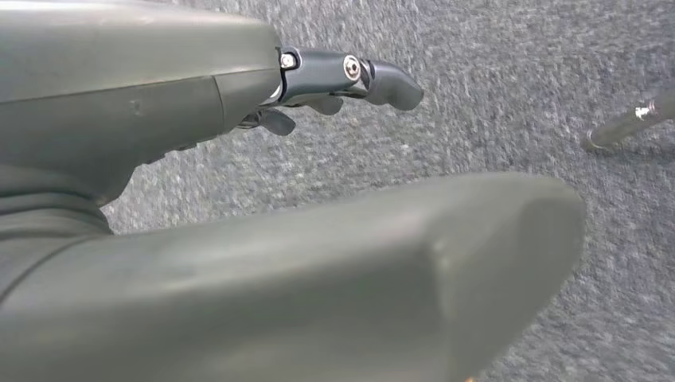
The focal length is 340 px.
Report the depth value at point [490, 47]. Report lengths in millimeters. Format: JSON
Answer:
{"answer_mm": 603}
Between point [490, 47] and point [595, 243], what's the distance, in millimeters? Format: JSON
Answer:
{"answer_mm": 369}
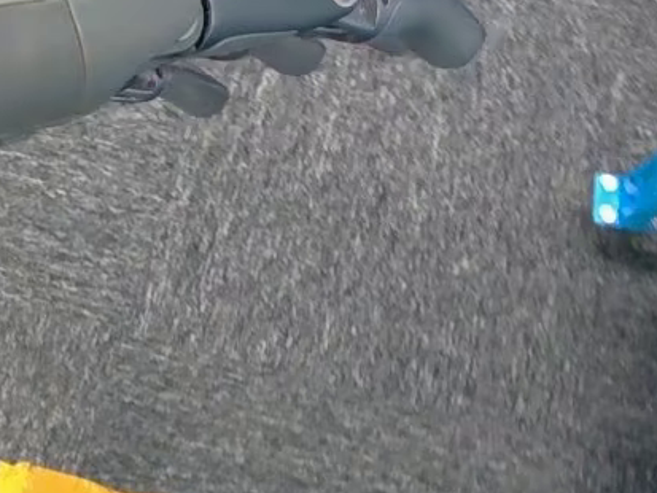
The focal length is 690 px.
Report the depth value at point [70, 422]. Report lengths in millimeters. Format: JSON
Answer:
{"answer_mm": 569}
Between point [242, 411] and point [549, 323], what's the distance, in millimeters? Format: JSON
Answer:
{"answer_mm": 279}
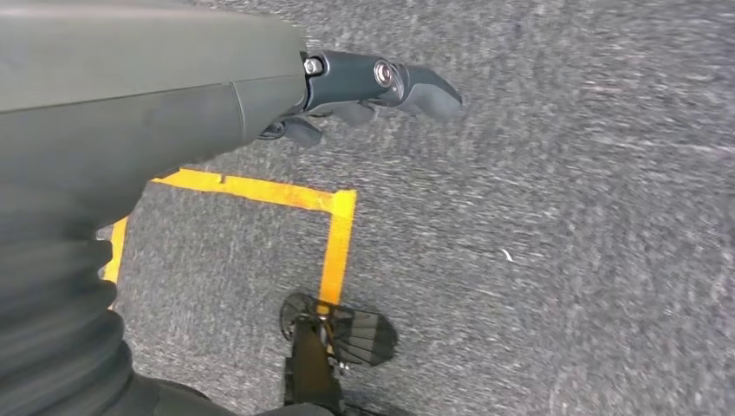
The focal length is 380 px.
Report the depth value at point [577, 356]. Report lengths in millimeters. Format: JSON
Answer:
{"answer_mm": 477}
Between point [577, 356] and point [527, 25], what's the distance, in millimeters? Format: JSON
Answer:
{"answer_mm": 456}
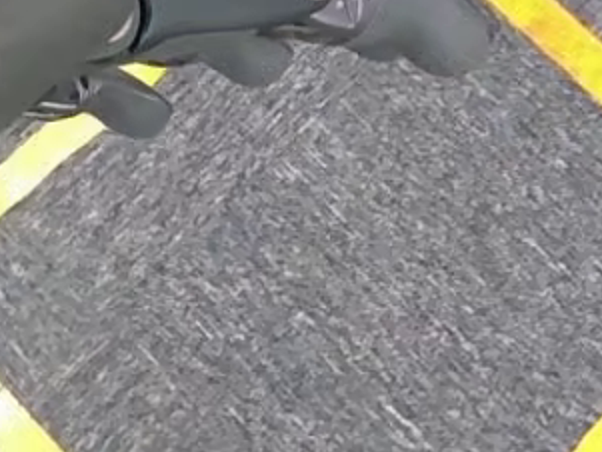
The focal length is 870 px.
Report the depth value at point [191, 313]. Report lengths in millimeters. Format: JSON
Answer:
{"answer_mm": 611}
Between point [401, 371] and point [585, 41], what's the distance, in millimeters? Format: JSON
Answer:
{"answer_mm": 286}
